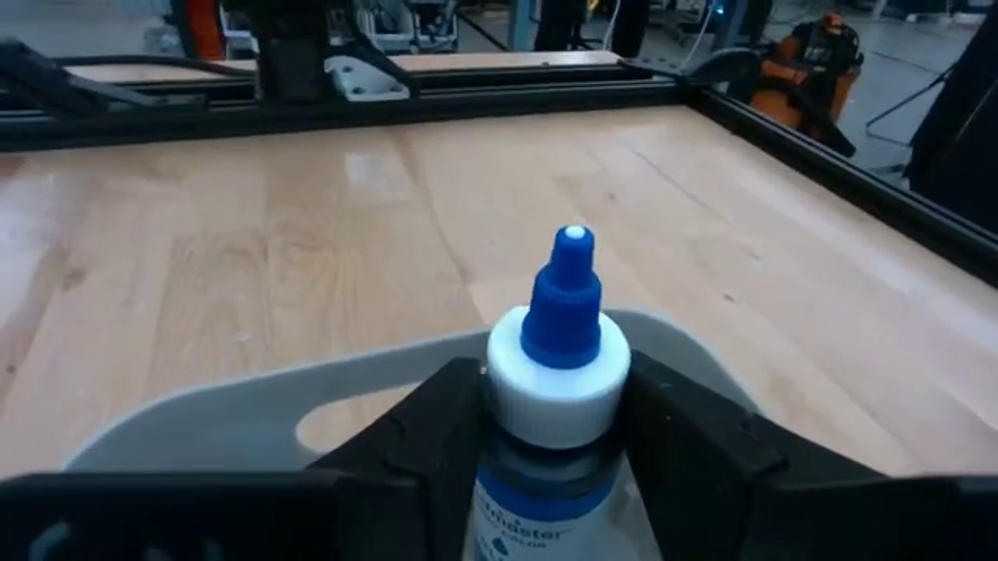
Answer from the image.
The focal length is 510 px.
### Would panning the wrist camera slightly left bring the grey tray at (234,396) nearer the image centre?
yes

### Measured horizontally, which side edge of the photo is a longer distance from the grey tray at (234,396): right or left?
right

